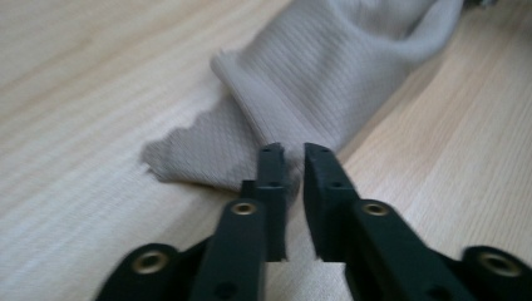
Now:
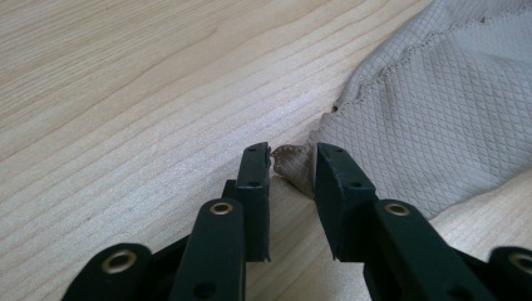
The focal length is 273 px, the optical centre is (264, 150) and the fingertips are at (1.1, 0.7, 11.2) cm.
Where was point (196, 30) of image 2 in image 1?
[65, 40]
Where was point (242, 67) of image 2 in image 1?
[120, 75]
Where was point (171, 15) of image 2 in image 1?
[35, 25]
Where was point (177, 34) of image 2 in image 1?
[44, 46]
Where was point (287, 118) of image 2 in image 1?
[168, 123]
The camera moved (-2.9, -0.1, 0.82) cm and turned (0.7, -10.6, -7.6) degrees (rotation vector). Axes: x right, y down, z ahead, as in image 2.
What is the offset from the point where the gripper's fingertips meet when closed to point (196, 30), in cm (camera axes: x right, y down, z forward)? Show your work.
Same point in image 1: (65, 40)
Lens distortion: small
Corrected for the turn = (65, 40) rotated by (-0.7, 10.6, 7.6) degrees = (148, 35)
Disparity in x = 148 - 196 = -48 px
Pixels from centre = 148 - 264 = -116 px
Depth = (focal length · move right - pixels from centre · move ahead) / disparity = (273 · (-2.9) - (-116) · 0.82) / (-48) = (-791.7 - (-95.12)) / (-48) = -696.58 / (-48) = 14.5 cm
Right of the camera = (x - centre x) · depth / focal length = (196 - 264) · 14.5 / 273 = -3.6 cm
Down from the camera = (y - centre y) · depth / focal length = (30 - 150) · 14.5 / 273 = -6.4 cm
From the fingertips = (right, down, depth) - fingertips = (-3.6, -6.4, 14.5) - (1.1, 0.7, 11.2) = (-4.7, -7.1, 3.3) cm
Between the fingers? no
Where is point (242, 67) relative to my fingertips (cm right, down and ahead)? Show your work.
Same point in image 1: (120, 75)
Lens distortion: small
Corrected for the turn = (120, 75) rotated by (-0.7, 10.6, 7.6) degrees = (189, 70)
Disparity in x = 189 - 242 = -53 px
Pixels from centre = 189 - 264 = -75 px
Depth = (focal length · move right - pixels from centre · move ahead) / disparity = (273 · (-2.9) - (-75) · 0.82) / (-53) = (-791.7 - (-61.5)) / (-53) = -730.2 / (-53) = 13.8 cm
Right of the camera = (x - centre x) · depth / focal length = (242 - 264) · 13.8 / 273 = -1.1 cm
Down from the camera = (y - centre y) · depth / focal length = (67 - 150) · 13.8 / 273 = -4.2 cm
From the fingertips = (right, down, depth) - fingertips = (-1.1, -4.2, 13.8) - (1.1, 0.7, 11.2) = (-2.2, -4.9, 2.6) cm
Between the fingers? no
